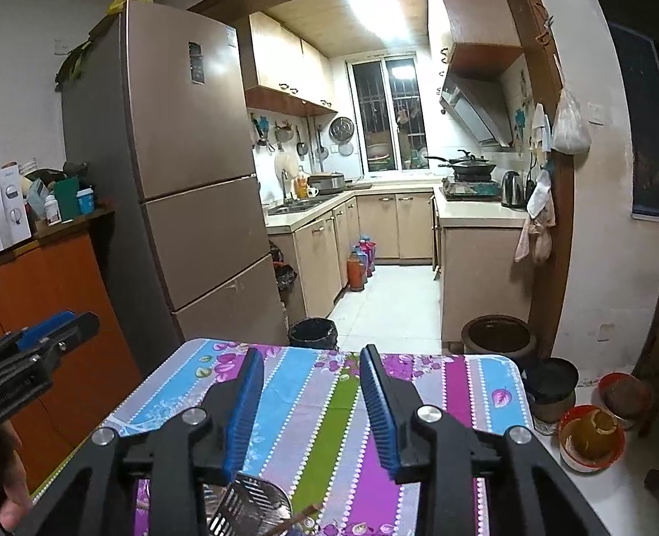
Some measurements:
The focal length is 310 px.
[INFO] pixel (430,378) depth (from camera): 52.5 cm.
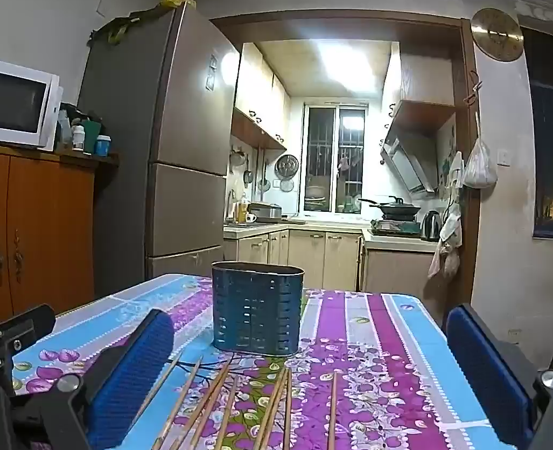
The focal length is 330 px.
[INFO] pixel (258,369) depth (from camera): 46.3 cm.
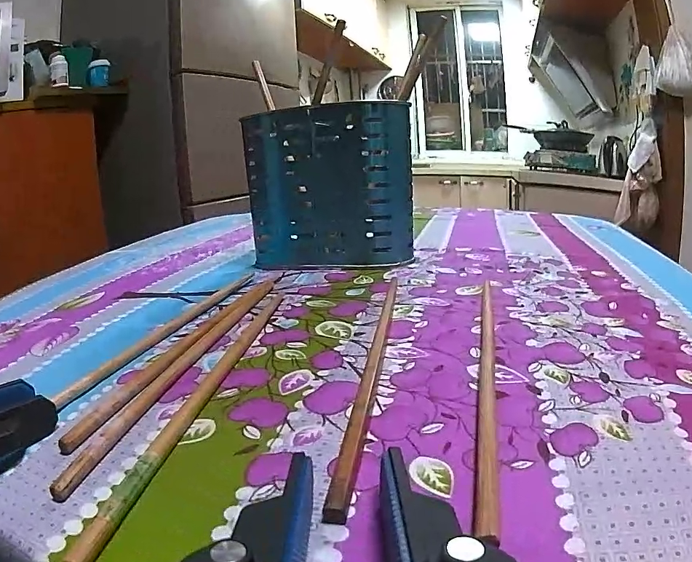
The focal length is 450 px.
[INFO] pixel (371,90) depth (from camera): 354.6 cm.
